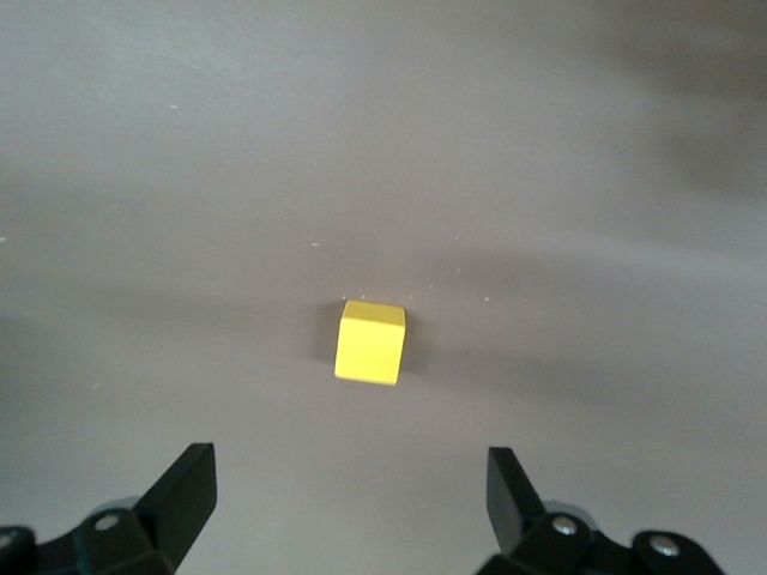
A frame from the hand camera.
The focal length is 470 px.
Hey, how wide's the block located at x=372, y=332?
49 millimeters.

